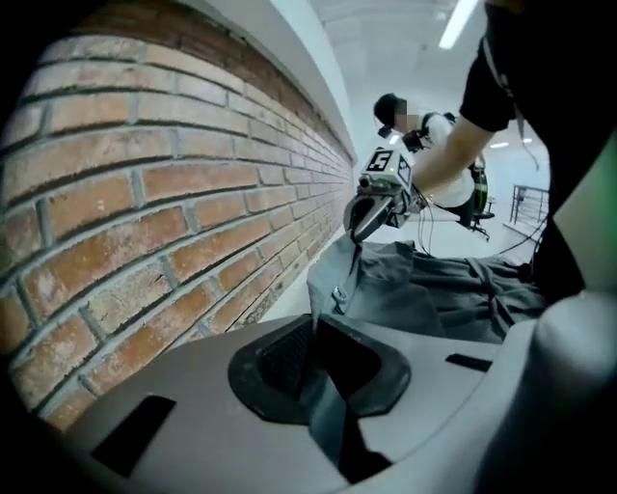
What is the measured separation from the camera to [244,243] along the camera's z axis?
0.924 ft

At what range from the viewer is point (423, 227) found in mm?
556

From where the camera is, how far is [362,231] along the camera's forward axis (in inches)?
9.25

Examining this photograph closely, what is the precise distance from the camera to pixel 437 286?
0.222 meters

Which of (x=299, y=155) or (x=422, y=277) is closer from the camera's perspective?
(x=422, y=277)

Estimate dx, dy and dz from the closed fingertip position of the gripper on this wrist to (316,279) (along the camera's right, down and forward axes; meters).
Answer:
(-0.004, -0.021, 0.028)

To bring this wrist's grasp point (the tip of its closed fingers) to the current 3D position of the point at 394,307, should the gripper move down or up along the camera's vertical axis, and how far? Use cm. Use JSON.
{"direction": "down", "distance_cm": 4.9}

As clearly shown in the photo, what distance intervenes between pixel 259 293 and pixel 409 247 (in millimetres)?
393

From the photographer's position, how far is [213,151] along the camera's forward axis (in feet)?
0.658

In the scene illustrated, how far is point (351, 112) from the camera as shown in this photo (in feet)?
6.771

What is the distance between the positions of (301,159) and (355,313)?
55.3cm

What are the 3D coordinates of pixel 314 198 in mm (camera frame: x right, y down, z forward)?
(12, -220, 654)

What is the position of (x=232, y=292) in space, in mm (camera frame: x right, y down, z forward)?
(-150, 90, 248)

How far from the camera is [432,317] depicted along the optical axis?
0.166m

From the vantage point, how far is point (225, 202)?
23.6 cm

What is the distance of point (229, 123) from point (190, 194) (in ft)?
0.576

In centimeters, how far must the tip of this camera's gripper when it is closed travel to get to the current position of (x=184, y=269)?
20.3

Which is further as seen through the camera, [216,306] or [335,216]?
[335,216]

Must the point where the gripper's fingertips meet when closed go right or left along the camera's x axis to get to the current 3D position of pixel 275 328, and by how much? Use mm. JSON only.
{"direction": "left", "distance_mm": 32}

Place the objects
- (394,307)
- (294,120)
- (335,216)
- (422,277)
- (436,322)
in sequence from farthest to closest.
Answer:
1. (335,216)
2. (294,120)
3. (422,277)
4. (394,307)
5. (436,322)

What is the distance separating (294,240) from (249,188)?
0.756 ft

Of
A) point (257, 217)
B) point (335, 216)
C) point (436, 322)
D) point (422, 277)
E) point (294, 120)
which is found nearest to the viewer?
point (436, 322)

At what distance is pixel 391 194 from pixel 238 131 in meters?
0.336

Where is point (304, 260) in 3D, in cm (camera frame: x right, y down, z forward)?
(-3.0, 5.4, 53.8)

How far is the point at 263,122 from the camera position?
1.019 feet

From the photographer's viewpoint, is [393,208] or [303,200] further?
[303,200]

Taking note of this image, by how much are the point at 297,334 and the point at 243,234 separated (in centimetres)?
24.4
